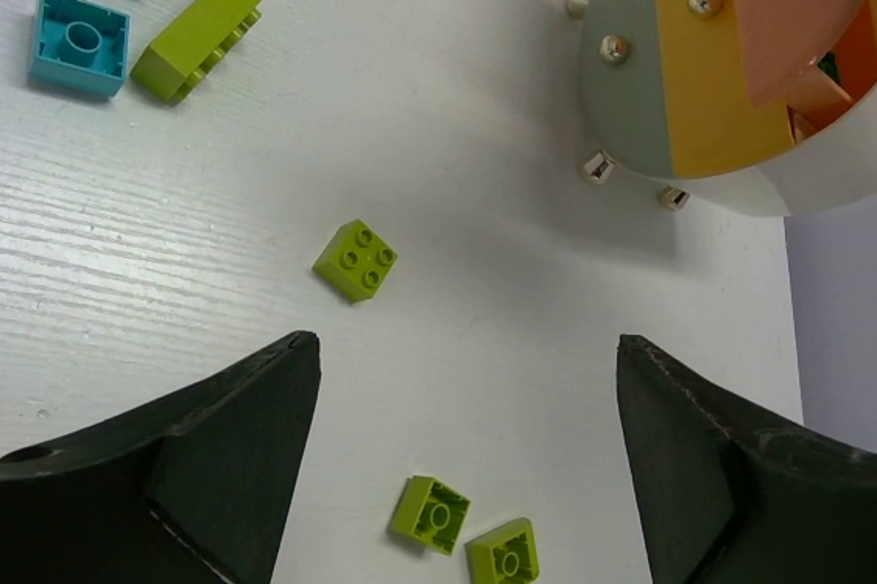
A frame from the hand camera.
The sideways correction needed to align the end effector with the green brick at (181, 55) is 13.1 centimetres to the left.
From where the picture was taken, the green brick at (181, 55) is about 26.8 centimetres away.
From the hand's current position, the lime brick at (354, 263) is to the left.
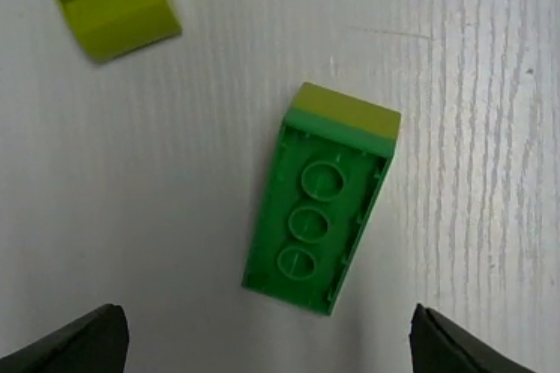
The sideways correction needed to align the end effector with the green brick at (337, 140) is 1.8 centimetres to the right.
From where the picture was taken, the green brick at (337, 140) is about 15.8 centimetres away.
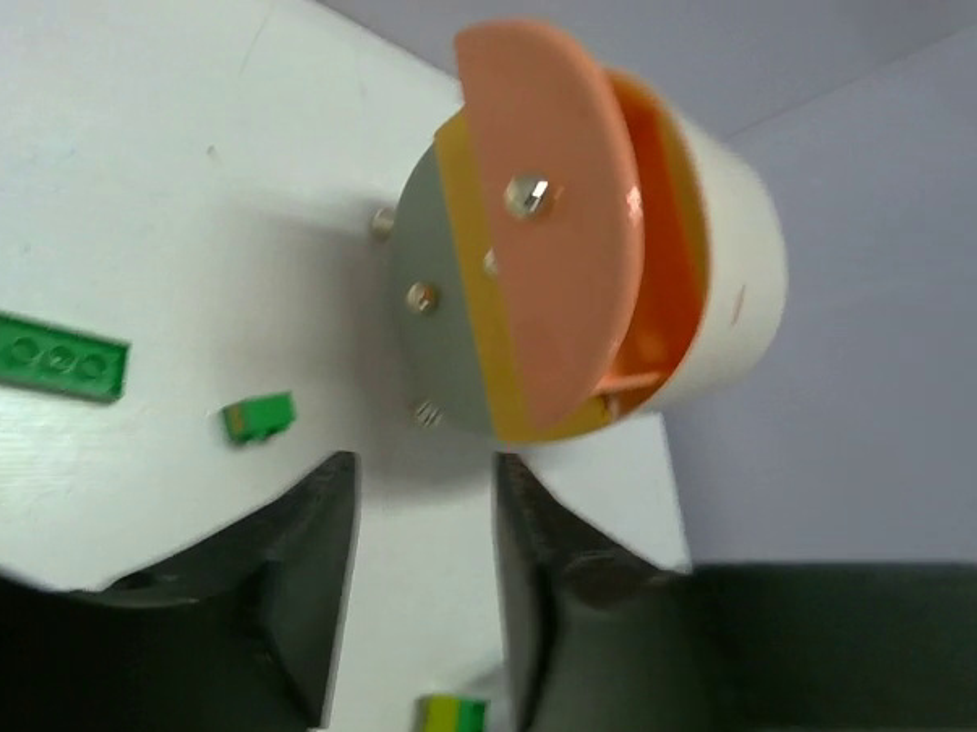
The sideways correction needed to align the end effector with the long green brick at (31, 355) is 20.3 centimetres to the left.
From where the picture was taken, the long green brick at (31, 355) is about 31.5 centimetres away.
